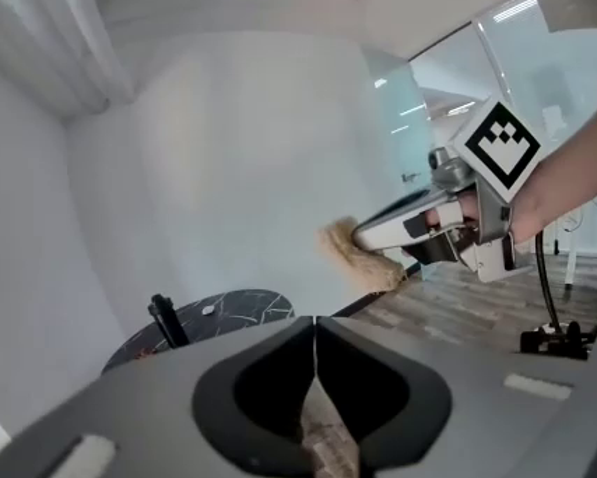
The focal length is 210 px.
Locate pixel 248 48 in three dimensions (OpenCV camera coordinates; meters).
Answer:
(-0.417, -1.442, 1.215)

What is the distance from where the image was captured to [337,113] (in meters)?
1.48

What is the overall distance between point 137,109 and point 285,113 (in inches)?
40.13

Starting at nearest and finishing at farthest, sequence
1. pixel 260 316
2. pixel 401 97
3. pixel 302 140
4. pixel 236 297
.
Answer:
pixel 260 316
pixel 236 297
pixel 302 140
pixel 401 97

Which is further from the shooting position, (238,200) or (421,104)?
(421,104)

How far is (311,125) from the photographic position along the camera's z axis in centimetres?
141.6

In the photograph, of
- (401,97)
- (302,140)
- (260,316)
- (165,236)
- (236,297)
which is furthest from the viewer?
(401,97)

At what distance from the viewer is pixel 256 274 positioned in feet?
4.50

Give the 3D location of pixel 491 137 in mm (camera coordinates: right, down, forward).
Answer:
(148, -74, 112)

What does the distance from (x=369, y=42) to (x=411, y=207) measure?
2.54m

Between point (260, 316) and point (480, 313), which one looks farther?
point (480, 313)

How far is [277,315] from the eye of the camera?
757 millimetres

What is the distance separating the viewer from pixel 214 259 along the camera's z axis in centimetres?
127.8

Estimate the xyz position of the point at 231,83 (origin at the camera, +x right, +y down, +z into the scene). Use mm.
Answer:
(-492, -1075, 1210)

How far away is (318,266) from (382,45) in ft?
7.90

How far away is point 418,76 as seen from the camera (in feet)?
5.96

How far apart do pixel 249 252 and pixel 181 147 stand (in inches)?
31.28

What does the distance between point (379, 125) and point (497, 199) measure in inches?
74.22

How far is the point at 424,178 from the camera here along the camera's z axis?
177.5 cm

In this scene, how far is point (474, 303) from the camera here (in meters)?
1.20

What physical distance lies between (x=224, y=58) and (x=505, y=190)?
71.03 inches

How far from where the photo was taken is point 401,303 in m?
1.57

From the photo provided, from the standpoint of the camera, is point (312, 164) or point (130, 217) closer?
point (130, 217)
